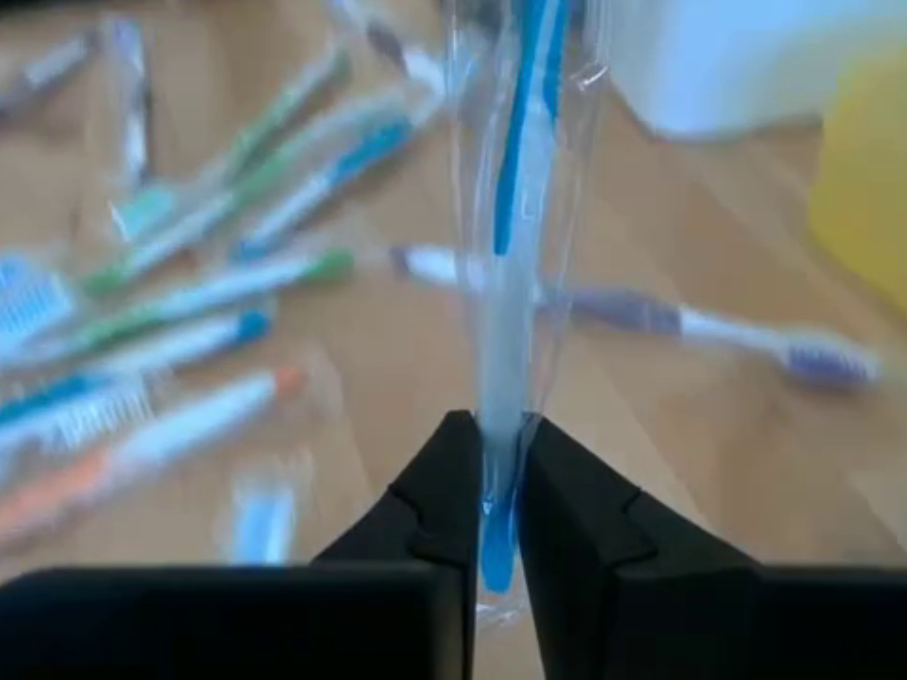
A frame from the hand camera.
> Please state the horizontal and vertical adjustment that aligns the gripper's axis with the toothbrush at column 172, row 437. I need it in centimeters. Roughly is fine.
10 centimeters left, 5 centimeters down
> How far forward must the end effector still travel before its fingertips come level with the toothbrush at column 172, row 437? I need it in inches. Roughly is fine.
Around 3 inches
